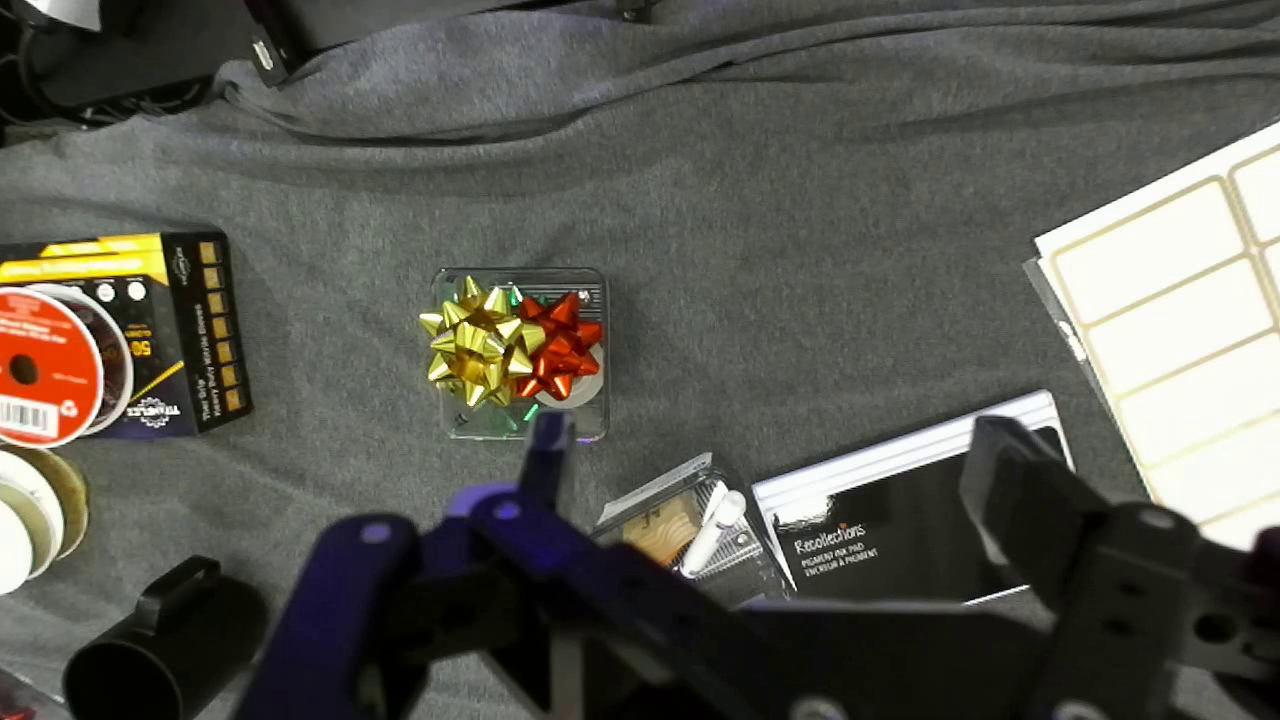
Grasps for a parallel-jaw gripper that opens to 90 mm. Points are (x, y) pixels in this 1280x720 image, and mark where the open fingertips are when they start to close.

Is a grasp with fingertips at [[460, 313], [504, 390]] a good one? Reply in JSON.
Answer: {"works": false, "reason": "too_narrow"}

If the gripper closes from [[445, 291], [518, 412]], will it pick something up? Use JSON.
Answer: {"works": true}

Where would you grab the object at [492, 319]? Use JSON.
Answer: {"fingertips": [[447, 285], [543, 403]]}

